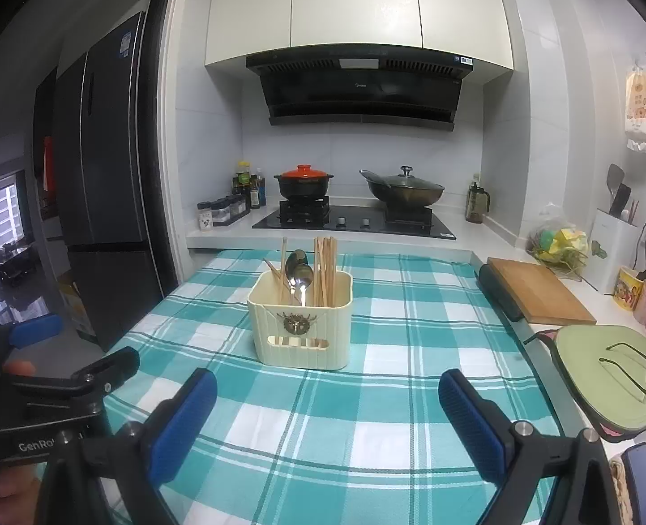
For this image, determine the depth of the spot at 276,359. That's 43.0 cm.
Tell me which of the spot at 310,399 and the spot at 395,152 sits nearer to the lens. Going with the spot at 310,399.
In this picture, how far from the camera is the spot at 126,157? Around 81.6 cm.
The spot at 318,311 and the spot at 255,219: which is further from the camera? The spot at 255,219 is further.
If I drew a straight line from the spot at 318,311 to the spot at 276,359, how long would it be? That's roughly 12.5 cm.
How far is it from the spot at 126,157 over to the spot at 395,152? 120.7 cm or so.
